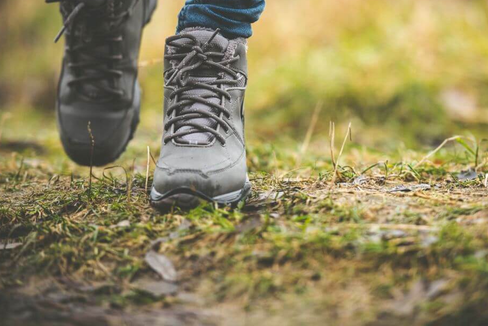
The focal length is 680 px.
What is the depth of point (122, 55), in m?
0.849
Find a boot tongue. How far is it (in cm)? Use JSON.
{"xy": [87, 26], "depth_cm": 81.7}
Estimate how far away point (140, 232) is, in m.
0.622
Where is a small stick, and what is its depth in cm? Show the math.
Position in the image: (91, 157)
Opposite edges: (90, 120), (90, 196)
Apparent span = 196 - 120 = 76 px
Real span ~ 7.9 cm
Distance from the camera = focal length * real span / apparent span = 680 * 7.9 / 76 = 70.7 cm
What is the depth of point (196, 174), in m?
0.651
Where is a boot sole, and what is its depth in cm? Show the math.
Position in the image: (194, 198)
Opposite edges: (149, 202), (248, 194)
Apparent span = sqrt((248 - 149)**2 + (202 - 194)**2) = 99 px
Real span ~ 9.4 cm
Distance from the camera = focal length * real span / apparent span = 680 * 9.4 / 99 = 64.6 cm
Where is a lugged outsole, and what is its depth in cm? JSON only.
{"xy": [137, 104], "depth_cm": 88.9}
